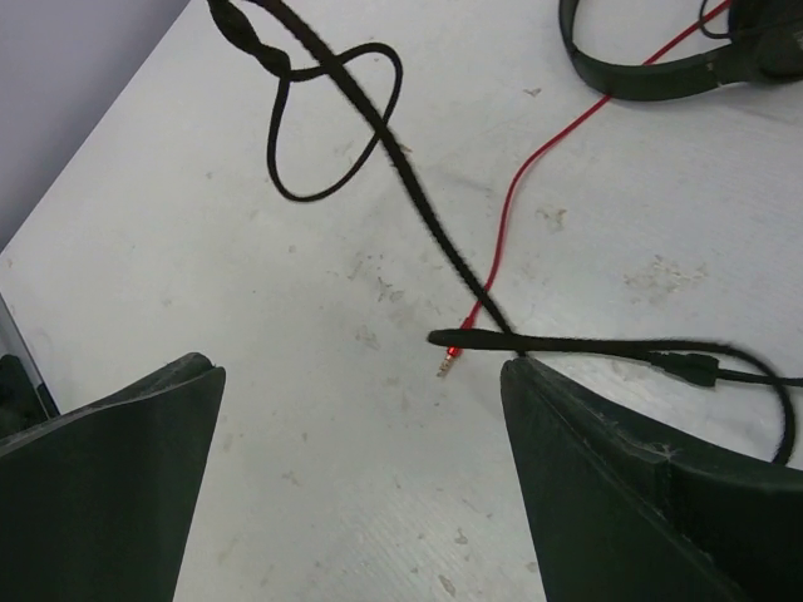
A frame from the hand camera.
### What's the along-axis gap between the gripper tips and the all-black headphones seen at x=797, y=36? In centimetres, please. Tell me briefly.
Looks like 17.5 centimetres.

### Please say whether the all-black headphones seen at x=797, y=36 lies to the right of the robot's hand. Answer yes or no.
yes

